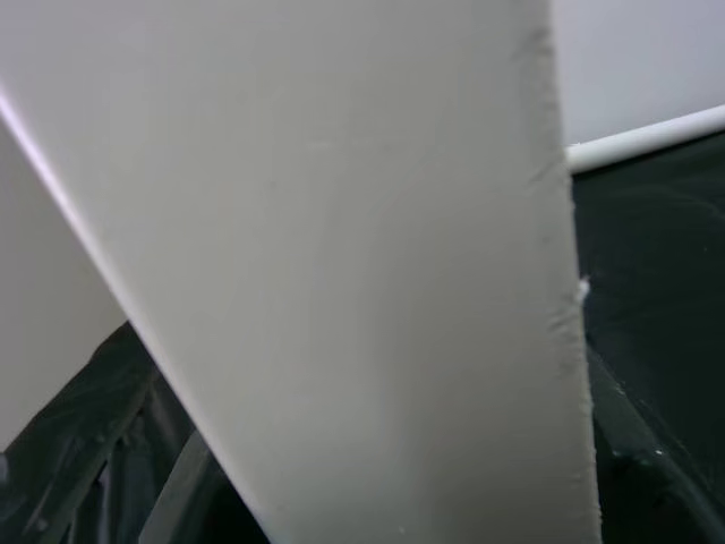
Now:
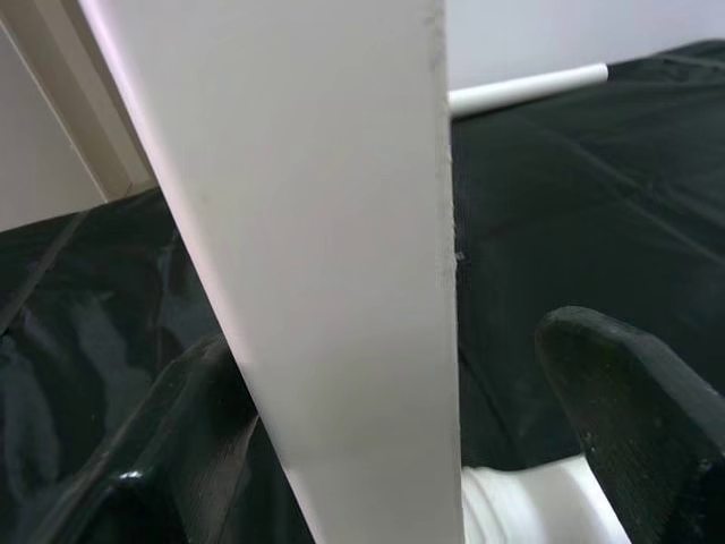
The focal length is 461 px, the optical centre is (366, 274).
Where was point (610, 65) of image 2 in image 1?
out of view
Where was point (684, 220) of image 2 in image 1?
out of view
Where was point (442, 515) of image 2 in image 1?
out of view
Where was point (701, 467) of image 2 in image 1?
on the gripper
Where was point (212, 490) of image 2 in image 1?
on the gripper
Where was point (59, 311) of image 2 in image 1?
hidden
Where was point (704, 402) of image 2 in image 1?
on the gripper
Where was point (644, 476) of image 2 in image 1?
on the gripper
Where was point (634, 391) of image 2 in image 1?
on the gripper
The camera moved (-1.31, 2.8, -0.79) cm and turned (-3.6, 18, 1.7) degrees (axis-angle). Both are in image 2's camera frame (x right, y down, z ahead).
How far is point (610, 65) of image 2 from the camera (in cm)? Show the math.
In image 1: out of view, so can't triangulate
Estimated depth: about 60.9 cm
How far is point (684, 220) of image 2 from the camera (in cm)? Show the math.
In image 1: out of view, so can't triangulate
Estimated depth: about 30.2 cm
